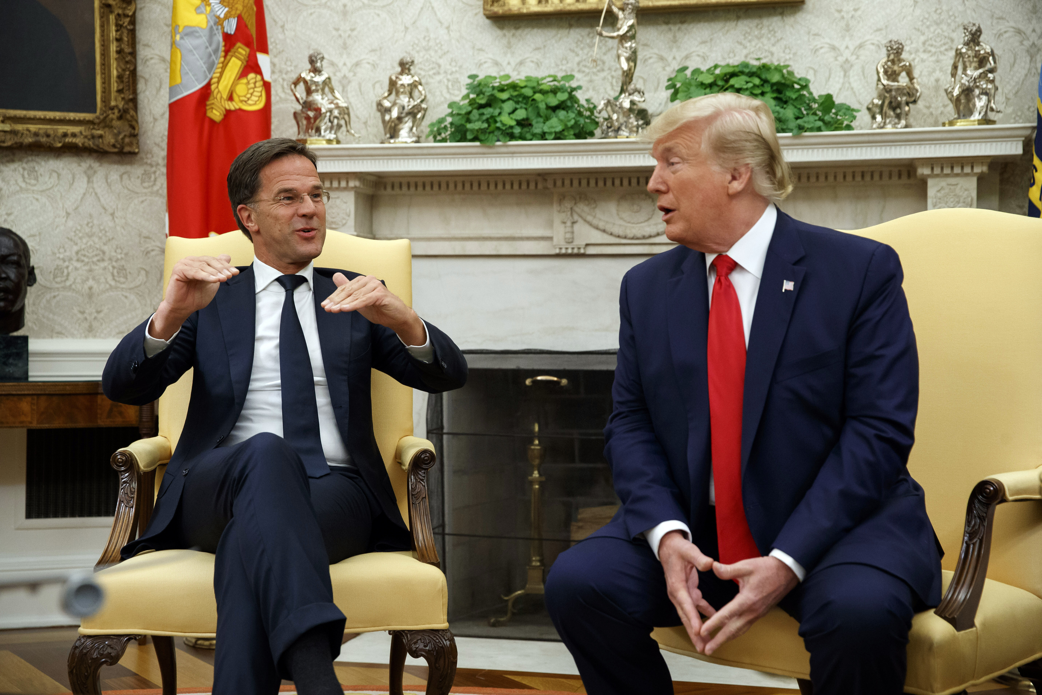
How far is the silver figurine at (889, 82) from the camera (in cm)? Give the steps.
Endpoints: (898, 40), (876, 129)
True span ≈ 31.0 cm
Span in the image = √((898 - 876)² + (129 - 40)²) = 92 px
Focal length ≈ 880 px
Distance = focal length · true span / span in the image = 880 · 31.0 / 92 = 296.5 cm
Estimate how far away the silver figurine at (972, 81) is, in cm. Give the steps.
Endpoints: (979, 24), (969, 125)
True span ≈ 33.1 cm
Span in the image = √((979 - 969)² + (125 - 24)²) = 101 px
Distance = focal length · true span / span in the image = 880 · 33.1 / 101 = 288.4 cm
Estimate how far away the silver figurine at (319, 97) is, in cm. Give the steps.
Endpoints: (311, 52), (337, 143)
True span ≈ 35.0 cm
Span in the image = √((337 - 311)² + (143 - 52)²) = 95 px
Distance = focal length · true span / span in the image = 880 · 35.0 / 95 = 324.2 cm
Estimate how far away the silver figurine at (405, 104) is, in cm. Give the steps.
Endpoints: (405, 55), (405, 143)
True span ≈ 32.5 cm
Span in the image = 143 - 55 = 88 px
Distance = focal length · true span / span in the image = 880 · 32.5 / 88 = 325.0 cm
